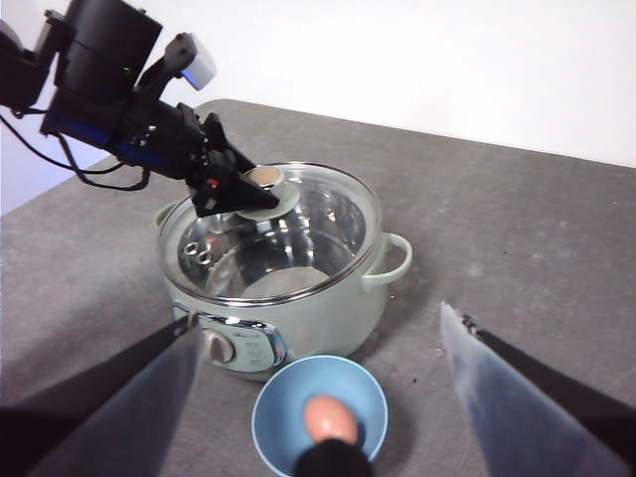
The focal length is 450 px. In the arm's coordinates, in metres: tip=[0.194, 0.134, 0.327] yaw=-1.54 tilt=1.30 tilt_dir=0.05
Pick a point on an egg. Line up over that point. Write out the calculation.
Egg: pixel (332, 417)
Going straight down, the gripper lands: below the image
Error right in the image: about -0.006 m
Error up in the image: about 0.136 m
Image right, in the arm's axes = (cos(yaw), sin(yaw)) = (cos(-1.54), sin(-1.54)) = (0.031, -1.000)
Image up, in the arm's axes = (-sin(yaw), cos(yaw)) = (1.000, 0.031)
Move = error right * image right + error up * image up = -0.006 * (0.031, -1.000) + 0.136 * (1.000, 0.031) = (0.136, 0.010) m
Target = tip + move = (0.194, 0.134) + (0.136, 0.010) = (0.330, 0.144) m
Distance to move = sqrt(0.136^2 + 0.010^2) = 0.136 m
Already lined up (within 0.02 m)? 0.136 >= 0.02, so no
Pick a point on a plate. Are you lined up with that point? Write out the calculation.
Plate: pixel (273, 417)
Going straight down, the gripper lands: below the image
Error right in the image: about -0.061 m
Error up in the image: about 0.144 m
Image right, in the arm's axes = (cos(yaw), sin(yaw)) = (cos(-1.54), sin(-1.54)) = (0.031, -1.000)
Image up, in the arm's axes = (-sin(yaw), cos(yaw)) = (1.000, 0.031)
Move = error right * image right + error up * image up = -0.061 * (0.031, -1.000) + 0.144 * (1.000, 0.031) = (0.142, 0.065) m
Target = tip + move = (0.194, 0.134) + (0.142, 0.065) = (0.336, 0.199) m
Distance to move = sqrt(0.142^2 + 0.065^2) = 0.156 m
Lined up (within 0.02 m)? 0.156 >= 0.02, so no
